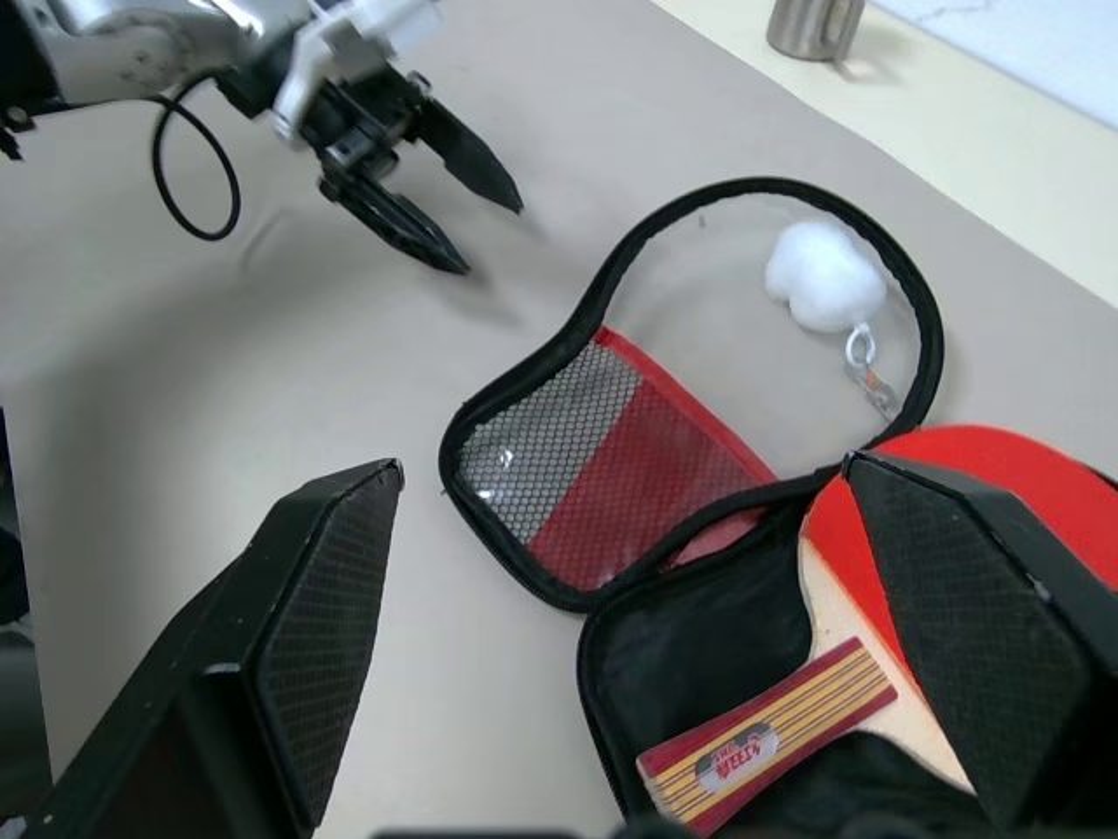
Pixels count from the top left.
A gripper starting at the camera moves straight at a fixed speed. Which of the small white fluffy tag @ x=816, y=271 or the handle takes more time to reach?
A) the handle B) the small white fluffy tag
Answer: A
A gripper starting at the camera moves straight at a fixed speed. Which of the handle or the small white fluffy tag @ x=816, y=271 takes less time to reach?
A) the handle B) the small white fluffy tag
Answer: B
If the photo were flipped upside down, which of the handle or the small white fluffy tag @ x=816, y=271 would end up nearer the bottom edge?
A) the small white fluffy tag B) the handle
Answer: B
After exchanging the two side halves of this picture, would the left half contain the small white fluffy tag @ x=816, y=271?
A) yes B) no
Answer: A
